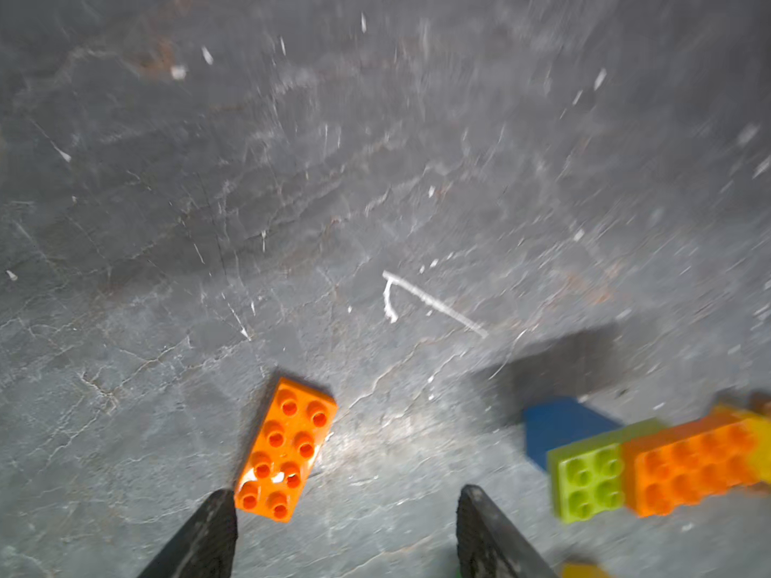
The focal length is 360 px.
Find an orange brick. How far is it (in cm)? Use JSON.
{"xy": [302, 411], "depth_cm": 17.7}
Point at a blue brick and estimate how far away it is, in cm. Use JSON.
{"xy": [560, 422], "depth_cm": 20.2}
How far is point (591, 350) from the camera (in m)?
0.219
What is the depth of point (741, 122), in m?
0.219
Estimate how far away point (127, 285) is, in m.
0.162
